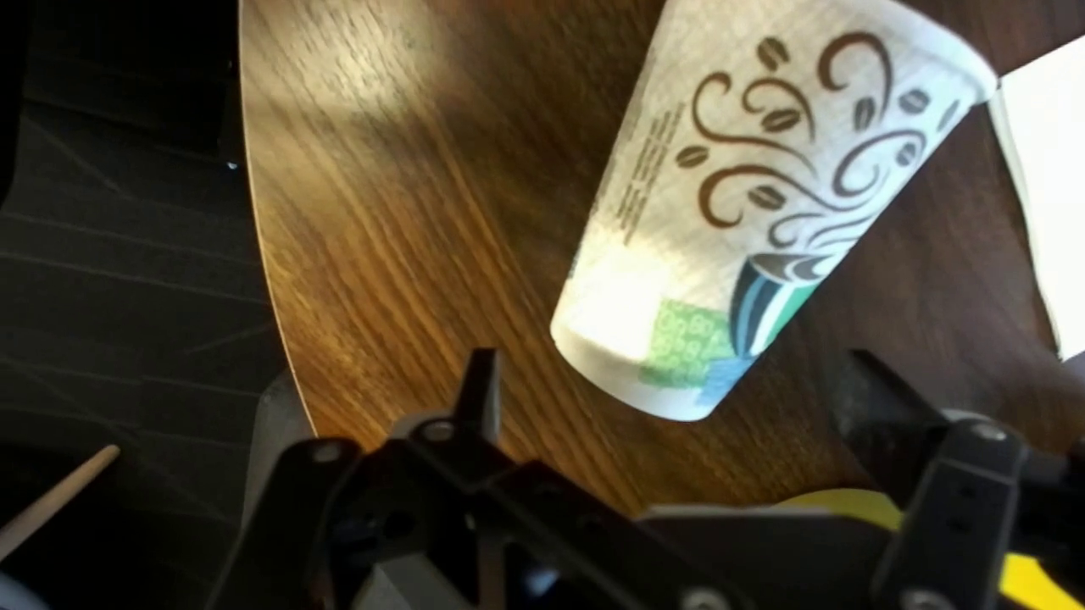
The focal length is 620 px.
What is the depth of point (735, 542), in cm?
9.0
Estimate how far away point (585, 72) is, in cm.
20.8
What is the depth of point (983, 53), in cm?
21.9
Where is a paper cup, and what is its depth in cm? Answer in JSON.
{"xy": [804, 96], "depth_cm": 13.7}
